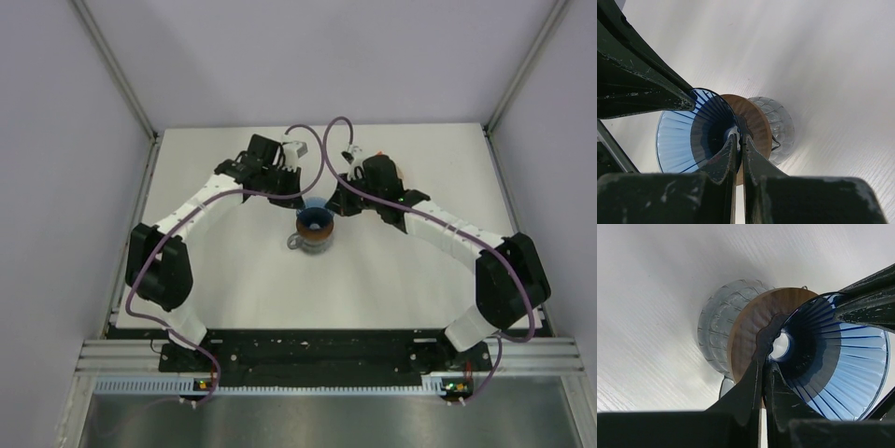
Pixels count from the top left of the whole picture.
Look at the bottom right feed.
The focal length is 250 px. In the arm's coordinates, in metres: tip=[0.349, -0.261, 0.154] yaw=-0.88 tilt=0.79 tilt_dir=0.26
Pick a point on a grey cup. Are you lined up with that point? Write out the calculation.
Grey cup: pixel (718, 318)
Where the gripper would land if it went straight down: (716, 336)
Gap right in the image ≈ -0.002 m
Gap up in the image ≈ 0.021 m
Image right, in the arm's axes = (cos(yaw), sin(yaw)) = (cos(-0.88), sin(-0.88)) = (0.637, -0.771)
Image up, in the arm's axes = (-sin(yaw), cos(yaw)) = (0.771, 0.637)
Move = gap right × image right + gap up × image up = -0.002 × (0.637, -0.771) + 0.021 × (0.771, 0.637) = (0.015, 0.015) m
New position = tip + move = (0.349, -0.261) + (0.015, 0.015) = (0.364, -0.246) m
Length of the move = √(0.015² + 0.015²) = 0.021 m
Lined up (within 0.02 m)? 0.021 ≥ 0.02, so no
